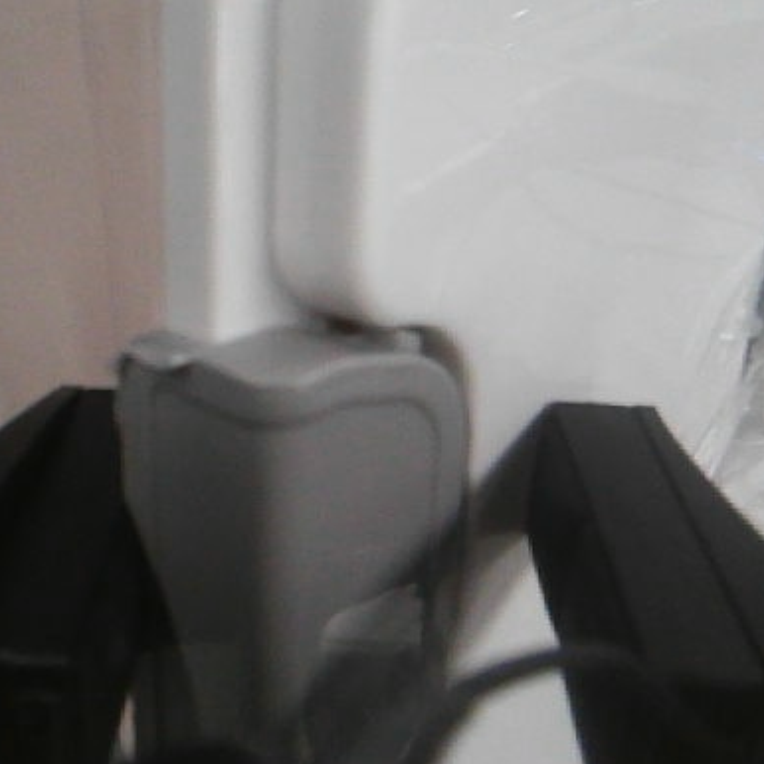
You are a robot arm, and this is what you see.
[request] How wide is the grey latch at pixel 293,456 where the fingers would close on it (m)?
[reply] 0.033 m
[request] Give me the depth of the grey latch at pixel 293,456. Answer in m.
[reply] 0.087 m
